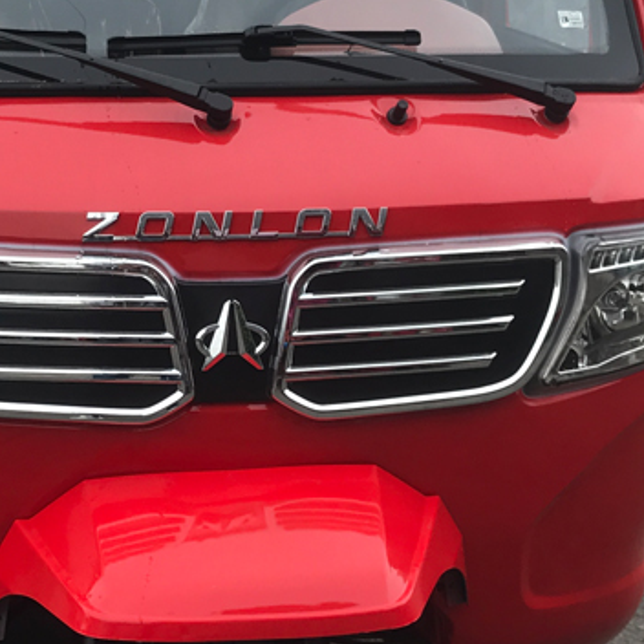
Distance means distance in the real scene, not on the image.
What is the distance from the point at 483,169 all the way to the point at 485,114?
0.16 metres

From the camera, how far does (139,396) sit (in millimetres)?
2257

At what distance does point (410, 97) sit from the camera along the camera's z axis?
8.35 feet

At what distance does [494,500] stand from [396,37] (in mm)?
825

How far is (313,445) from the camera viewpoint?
7.64 feet

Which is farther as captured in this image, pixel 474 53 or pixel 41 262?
pixel 474 53

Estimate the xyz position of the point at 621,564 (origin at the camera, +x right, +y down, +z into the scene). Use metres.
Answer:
(0.50, 0.41, 2.64)

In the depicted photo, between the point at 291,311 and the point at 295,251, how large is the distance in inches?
3.6

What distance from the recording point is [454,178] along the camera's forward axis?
2.38 metres

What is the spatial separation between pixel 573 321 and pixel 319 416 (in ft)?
1.43

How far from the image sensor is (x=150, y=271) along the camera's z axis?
223 cm

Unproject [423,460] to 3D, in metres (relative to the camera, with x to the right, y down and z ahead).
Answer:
(0.15, 0.21, 2.39)

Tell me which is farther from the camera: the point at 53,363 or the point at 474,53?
the point at 474,53

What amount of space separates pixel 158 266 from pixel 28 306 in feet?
0.65

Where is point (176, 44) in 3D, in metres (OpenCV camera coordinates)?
(-0.24, -0.47, 2.56)

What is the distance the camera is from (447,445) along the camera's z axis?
2.39 metres

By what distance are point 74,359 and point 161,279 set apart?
0.18 metres

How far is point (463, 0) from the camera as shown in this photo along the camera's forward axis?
9.56 feet

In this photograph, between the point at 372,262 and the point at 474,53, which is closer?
the point at 372,262

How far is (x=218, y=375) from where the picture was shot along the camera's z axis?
2277 millimetres

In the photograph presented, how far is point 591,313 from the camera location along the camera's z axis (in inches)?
96.5
